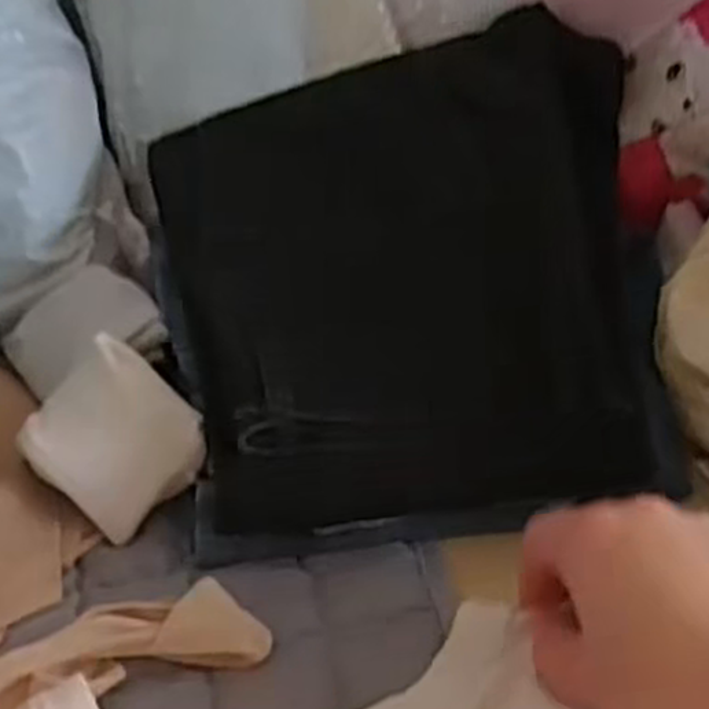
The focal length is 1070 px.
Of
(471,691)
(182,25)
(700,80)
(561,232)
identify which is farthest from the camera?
(182,25)

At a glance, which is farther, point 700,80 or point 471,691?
point 700,80

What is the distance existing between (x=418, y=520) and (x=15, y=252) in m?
0.266

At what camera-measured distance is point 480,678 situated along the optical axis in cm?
39.5

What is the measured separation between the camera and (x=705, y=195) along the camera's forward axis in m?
0.615

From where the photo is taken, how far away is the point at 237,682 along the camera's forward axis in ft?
1.379

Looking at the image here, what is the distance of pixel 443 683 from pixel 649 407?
0.182m

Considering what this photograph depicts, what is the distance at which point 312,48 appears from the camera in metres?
0.651

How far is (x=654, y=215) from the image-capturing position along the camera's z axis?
1.996 feet

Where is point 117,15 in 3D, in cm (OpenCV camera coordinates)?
(-15.3, -21.9, 70.0)

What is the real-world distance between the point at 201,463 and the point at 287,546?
57 mm

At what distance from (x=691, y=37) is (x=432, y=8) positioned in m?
0.143

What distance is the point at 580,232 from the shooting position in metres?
0.529

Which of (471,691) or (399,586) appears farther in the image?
(399,586)

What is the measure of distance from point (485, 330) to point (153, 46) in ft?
1.102

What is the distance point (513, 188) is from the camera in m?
0.534

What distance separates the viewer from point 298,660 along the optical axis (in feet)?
1.397

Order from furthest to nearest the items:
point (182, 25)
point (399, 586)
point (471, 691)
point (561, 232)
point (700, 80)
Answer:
1. point (182, 25)
2. point (700, 80)
3. point (561, 232)
4. point (399, 586)
5. point (471, 691)

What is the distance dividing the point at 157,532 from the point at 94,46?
365 mm

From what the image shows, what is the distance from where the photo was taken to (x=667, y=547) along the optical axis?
1.143 feet

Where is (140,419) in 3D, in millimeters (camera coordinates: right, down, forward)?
(-95, 29, 478)

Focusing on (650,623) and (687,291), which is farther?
(687,291)

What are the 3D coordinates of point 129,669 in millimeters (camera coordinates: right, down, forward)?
(-90, 126, 428)
